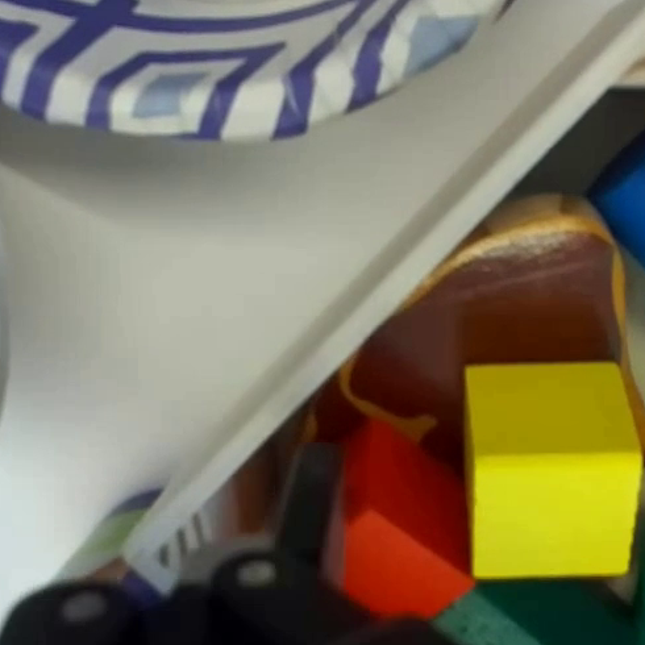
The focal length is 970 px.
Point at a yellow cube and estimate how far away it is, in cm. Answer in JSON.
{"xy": [556, 475], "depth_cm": 17.0}
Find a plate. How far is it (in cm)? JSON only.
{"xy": [161, 80], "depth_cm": 17.2}
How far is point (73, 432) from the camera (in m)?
0.231
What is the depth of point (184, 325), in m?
0.222
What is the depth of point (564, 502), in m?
0.172
